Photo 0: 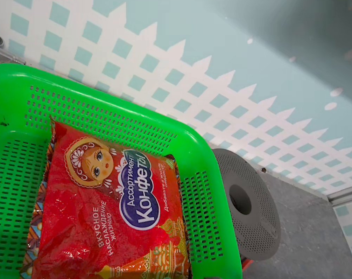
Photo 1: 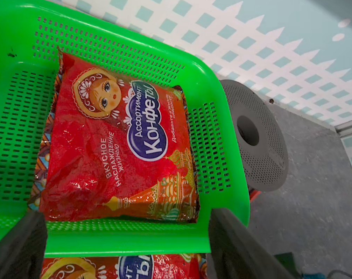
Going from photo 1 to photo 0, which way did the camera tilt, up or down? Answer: up
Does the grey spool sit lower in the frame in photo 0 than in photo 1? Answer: yes
